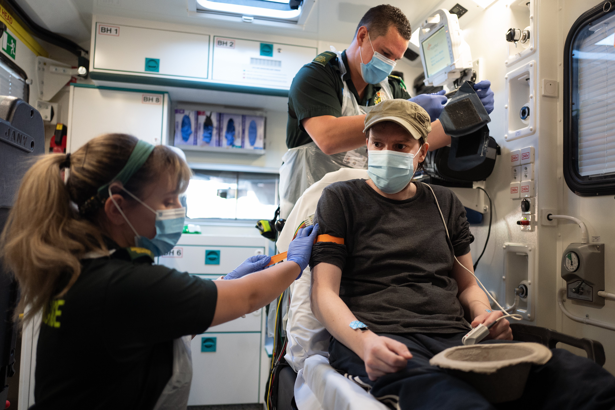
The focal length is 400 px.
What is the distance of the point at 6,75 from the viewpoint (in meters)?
3.11

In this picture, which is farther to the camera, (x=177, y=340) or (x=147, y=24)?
(x=147, y=24)

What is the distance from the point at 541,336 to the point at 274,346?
3.68 ft

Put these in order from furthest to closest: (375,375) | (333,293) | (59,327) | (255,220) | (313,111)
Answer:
(255,220)
(313,111)
(333,293)
(375,375)
(59,327)

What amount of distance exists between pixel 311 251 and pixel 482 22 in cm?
233

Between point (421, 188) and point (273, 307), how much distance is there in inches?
40.4

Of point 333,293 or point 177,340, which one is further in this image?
point 333,293

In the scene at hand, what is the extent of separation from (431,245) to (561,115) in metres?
1.38

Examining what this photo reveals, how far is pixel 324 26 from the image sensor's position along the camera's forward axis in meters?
3.54

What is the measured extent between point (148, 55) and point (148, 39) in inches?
5.7

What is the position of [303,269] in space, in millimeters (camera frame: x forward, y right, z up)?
(1284, -14, -209)

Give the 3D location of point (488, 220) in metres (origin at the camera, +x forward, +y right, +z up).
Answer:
(2.55, 1.16, -0.10)

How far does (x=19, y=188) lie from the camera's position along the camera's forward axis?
3.32 ft

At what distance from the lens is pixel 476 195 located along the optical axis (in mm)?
2576

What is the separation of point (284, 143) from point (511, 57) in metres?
2.41

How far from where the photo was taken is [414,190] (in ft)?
5.20

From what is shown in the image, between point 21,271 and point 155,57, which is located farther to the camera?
point 155,57

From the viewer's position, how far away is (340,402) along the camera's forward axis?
105 centimetres

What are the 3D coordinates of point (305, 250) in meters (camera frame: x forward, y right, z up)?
(1.33, -0.01, -0.15)

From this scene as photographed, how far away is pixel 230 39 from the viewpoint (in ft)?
11.9

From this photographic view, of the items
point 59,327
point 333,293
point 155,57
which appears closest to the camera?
point 59,327

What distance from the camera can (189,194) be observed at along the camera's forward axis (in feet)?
13.1

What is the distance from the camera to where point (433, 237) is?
144 centimetres
